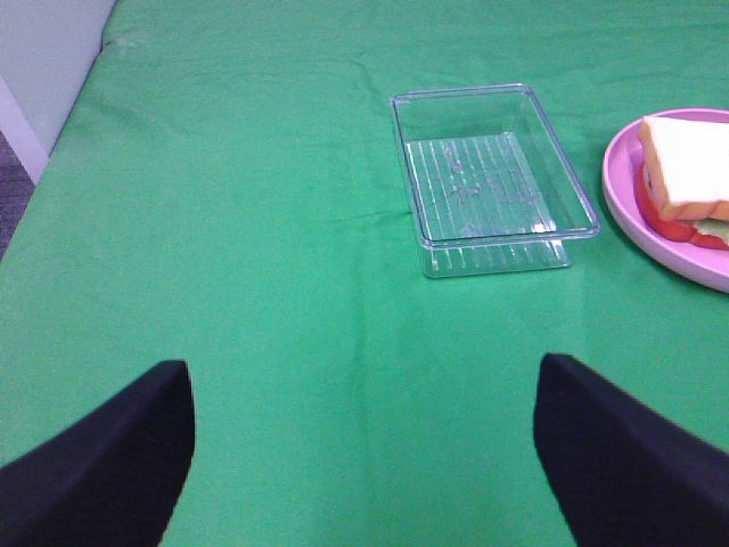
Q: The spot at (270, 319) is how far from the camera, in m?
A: 0.424
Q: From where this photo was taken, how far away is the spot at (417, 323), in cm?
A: 42.0
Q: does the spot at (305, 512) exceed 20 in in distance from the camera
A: no
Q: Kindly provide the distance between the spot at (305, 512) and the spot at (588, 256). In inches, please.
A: 11.4
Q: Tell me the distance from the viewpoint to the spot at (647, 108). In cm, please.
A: 58.5
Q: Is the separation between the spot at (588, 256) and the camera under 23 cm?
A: no
